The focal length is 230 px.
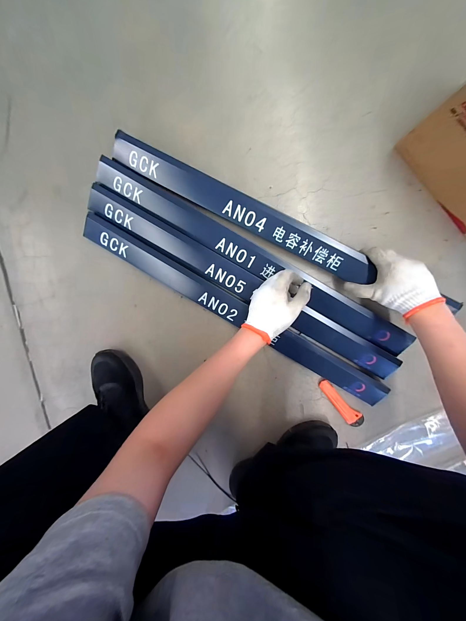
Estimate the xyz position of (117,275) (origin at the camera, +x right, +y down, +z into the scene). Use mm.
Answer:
(-275, -83, 550)

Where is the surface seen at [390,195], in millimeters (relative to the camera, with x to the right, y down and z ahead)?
(344, -252, 502)

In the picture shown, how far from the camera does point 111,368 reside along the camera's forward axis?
0.529m

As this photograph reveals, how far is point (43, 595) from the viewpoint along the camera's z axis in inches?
6.53

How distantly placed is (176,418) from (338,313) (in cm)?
40.0

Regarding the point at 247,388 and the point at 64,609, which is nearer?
the point at 64,609

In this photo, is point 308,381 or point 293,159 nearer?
point 293,159

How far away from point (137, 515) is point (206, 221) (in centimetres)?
49.2

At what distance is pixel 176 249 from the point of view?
1.741ft

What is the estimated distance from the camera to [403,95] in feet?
1.538

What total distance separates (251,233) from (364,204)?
0.866 ft

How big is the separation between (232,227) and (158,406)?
14.81 inches

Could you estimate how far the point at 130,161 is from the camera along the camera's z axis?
1.628 ft

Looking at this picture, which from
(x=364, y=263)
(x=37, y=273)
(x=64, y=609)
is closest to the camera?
(x=64, y=609)

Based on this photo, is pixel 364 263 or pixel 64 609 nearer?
pixel 64 609

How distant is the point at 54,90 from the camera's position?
0.523m

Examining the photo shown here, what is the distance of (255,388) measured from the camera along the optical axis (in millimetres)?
584

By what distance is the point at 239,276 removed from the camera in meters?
0.517

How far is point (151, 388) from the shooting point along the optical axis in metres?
0.586

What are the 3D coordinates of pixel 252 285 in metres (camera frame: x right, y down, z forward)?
(0.045, -0.057, 0.518)

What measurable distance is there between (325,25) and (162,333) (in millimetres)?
746

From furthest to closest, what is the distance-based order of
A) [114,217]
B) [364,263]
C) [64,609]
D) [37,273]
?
[37,273]
[114,217]
[364,263]
[64,609]

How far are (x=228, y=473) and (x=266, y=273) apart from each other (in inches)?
21.17
